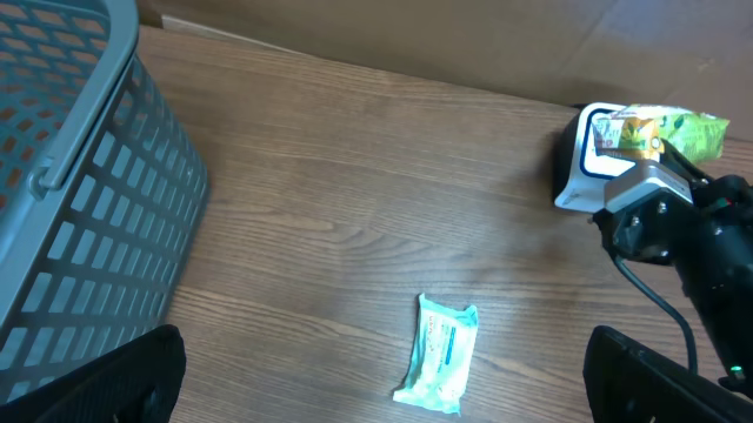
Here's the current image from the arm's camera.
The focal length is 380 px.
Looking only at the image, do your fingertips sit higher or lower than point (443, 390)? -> Higher.
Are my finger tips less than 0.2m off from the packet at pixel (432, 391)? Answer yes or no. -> No.
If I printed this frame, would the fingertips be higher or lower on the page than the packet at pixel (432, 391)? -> Higher.
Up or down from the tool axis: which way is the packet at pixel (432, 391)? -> Down.
